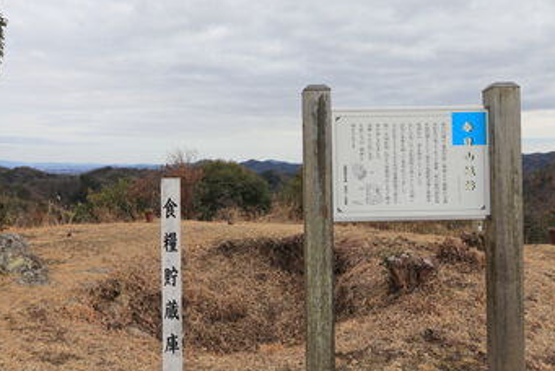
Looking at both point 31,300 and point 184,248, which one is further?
point 184,248

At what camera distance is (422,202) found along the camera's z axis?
2.64 meters

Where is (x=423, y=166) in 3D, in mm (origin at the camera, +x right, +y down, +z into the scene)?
(818, -105, 2656)

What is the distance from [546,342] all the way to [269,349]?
2.36 m

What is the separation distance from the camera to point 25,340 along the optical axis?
164 inches

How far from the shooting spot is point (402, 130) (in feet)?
8.80

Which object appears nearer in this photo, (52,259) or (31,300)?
(31,300)

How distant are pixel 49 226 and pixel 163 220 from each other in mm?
9403

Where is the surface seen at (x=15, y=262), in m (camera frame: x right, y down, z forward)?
(-3.25, 0.96, 6.02)

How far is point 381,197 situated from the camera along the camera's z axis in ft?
8.70

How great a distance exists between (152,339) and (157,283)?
1.49 m

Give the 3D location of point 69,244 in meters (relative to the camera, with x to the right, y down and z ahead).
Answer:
(-3.62, 1.03, 8.39)

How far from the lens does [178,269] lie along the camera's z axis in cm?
280

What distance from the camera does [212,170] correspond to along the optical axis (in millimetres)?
19243

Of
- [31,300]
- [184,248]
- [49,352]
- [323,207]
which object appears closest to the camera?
[323,207]

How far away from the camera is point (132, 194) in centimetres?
1664

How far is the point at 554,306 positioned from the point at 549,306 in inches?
2.0

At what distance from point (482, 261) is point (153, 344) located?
3812 millimetres

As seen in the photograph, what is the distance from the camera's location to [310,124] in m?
2.61

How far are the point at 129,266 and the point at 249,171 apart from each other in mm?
13313

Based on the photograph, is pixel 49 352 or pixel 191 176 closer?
pixel 49 352

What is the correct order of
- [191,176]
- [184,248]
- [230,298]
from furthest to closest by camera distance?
[191,176] > [184,248] > [230,298]

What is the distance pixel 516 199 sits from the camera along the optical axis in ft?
8.77
